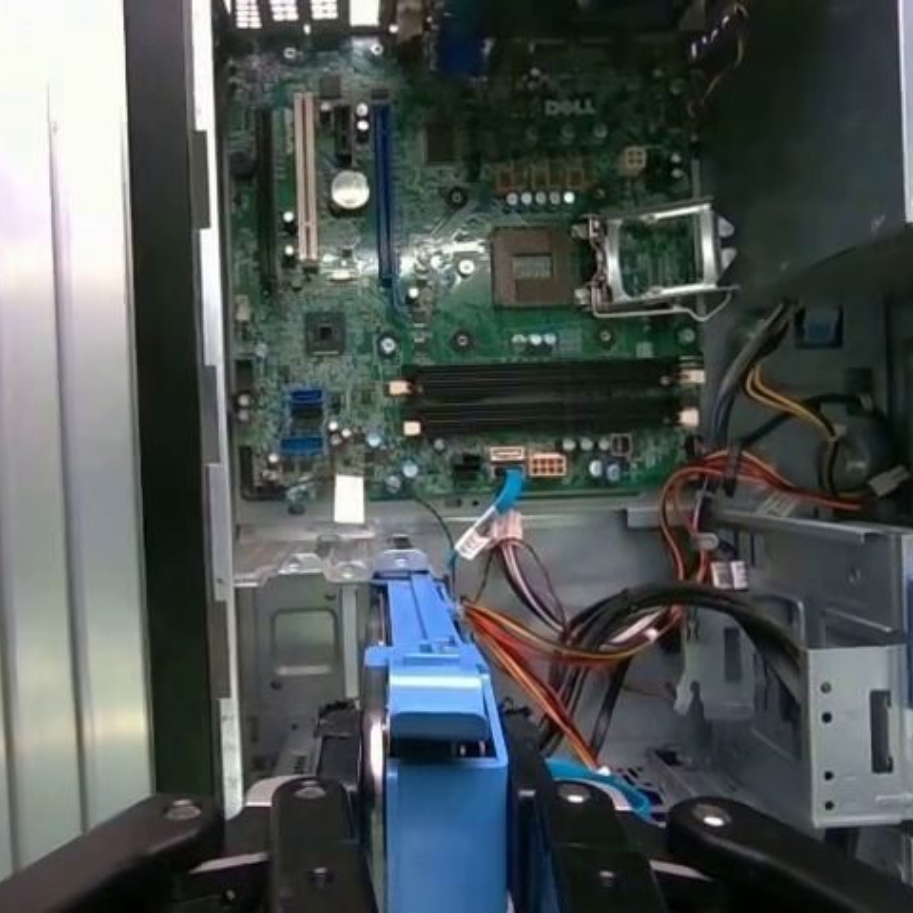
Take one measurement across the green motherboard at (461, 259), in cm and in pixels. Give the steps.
True size ≈ 21.4 cm
Edge pixels: (456, 81), (468, 492)
Size in the image = √((468 − 456)² + (492 − 81)²) = 411 px
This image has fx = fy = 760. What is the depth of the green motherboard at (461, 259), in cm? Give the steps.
Depth = focal length × true size / size in the image = 760 × 21.4 / 411 = 39.6 cm
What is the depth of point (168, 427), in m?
0.236
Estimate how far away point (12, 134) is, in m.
0.405
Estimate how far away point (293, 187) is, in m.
0.385
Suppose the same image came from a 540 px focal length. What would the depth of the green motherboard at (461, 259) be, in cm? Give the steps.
Depth = focal length × true size / size in the image = 540 × 21.4 / 411 = 28.1 cm
